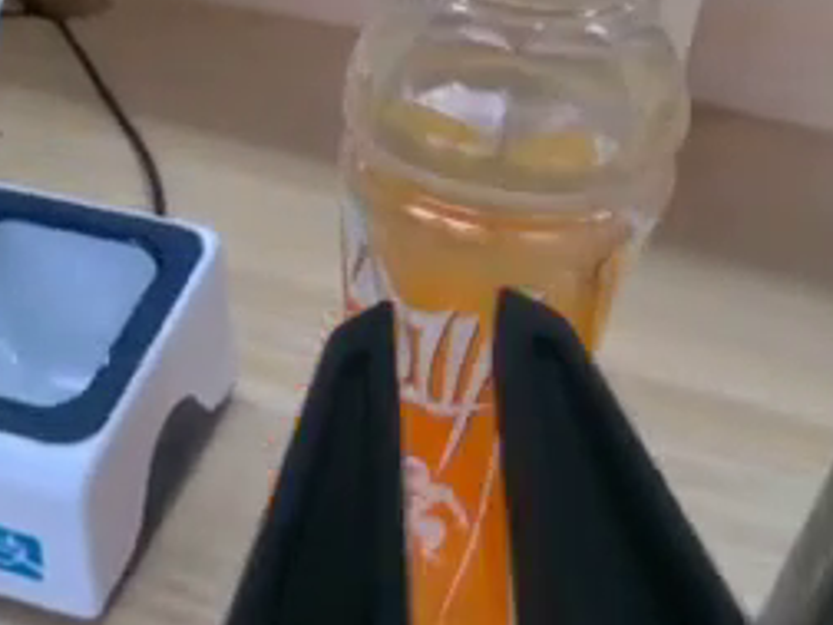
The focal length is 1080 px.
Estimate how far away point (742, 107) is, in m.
0.54
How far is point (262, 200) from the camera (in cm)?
48.3
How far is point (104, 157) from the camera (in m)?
0.50
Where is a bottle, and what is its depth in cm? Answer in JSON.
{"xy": [517, 97], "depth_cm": 19.2}
